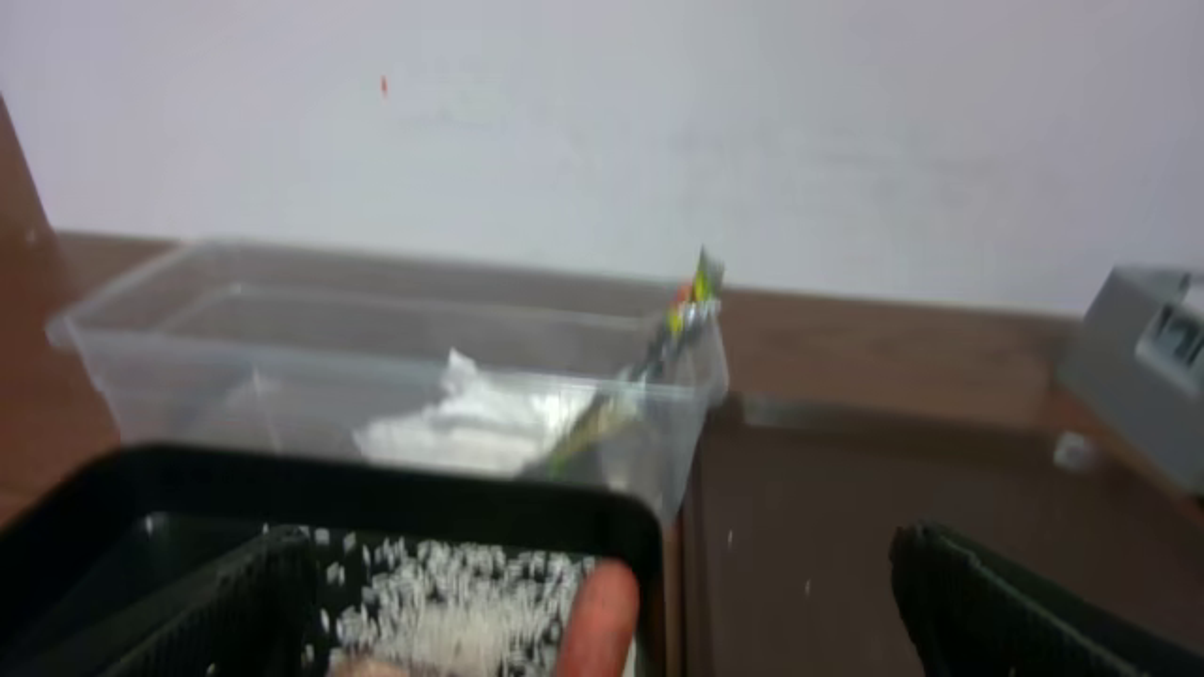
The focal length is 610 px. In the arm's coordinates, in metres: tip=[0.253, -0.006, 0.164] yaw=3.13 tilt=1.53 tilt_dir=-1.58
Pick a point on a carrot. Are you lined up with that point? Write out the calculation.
Carrot: pixel (604, 617)
Spot straight below the gripper: below the image
Offset right in the image ~ 0.015 m
Offset up in the image ~ 0.094 m
Image right, in the arm's axes = (cos(yaw), sin(yaw)) = (cos(3.13), sin(3.13)) = (-1.000, 0.012)
Image up, in the arm's axes = (-sin(yaw), cos(yaw)) = (-0.012, -1.000)
Move = offset right * image right + offset up * image up = 0.015 * (-1.000, 0.012) + 0.094 * (-0.012, -1.000) = (-0.016, -0.094) m
New position = tip + move = (0.253, -0.006) + (-0.016, -0.094) = (0.237, -0.100) m
Length of the move = sqrt((-0.016)**2 + (-0.094)**2) = 0.095 m
Lined up (within 0.02 m)? 0.095 >= 0.02, so no
